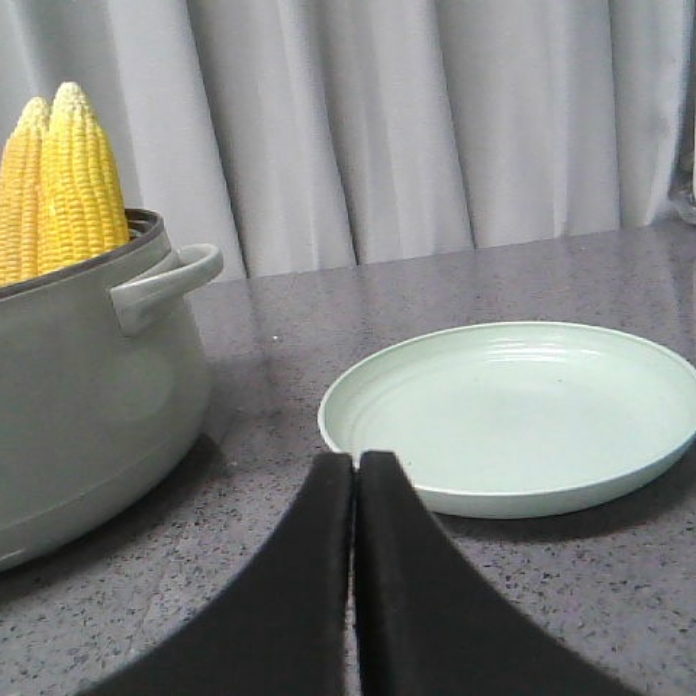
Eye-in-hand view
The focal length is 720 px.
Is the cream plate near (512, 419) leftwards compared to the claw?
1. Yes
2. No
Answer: 2. No
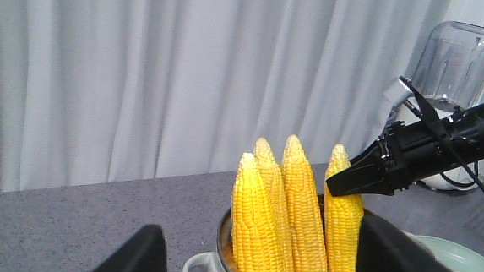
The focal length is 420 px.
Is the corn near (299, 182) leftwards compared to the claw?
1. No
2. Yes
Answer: 1. No
